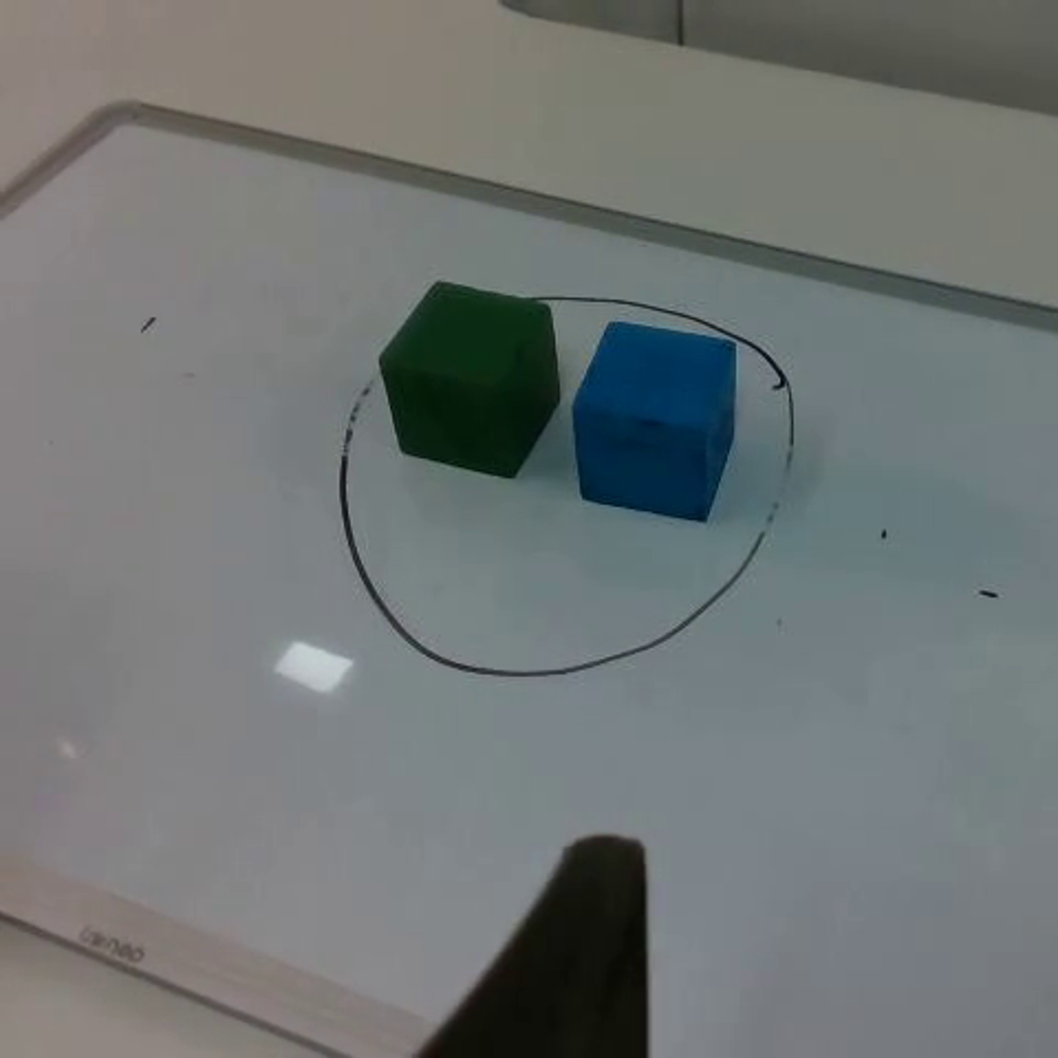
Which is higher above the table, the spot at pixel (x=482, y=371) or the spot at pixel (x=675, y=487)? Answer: The spot at pixel (x=482, y=371)
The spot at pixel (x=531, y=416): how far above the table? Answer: Approx. 19 mm
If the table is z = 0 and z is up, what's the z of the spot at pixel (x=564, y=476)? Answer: Approx. 0 mm
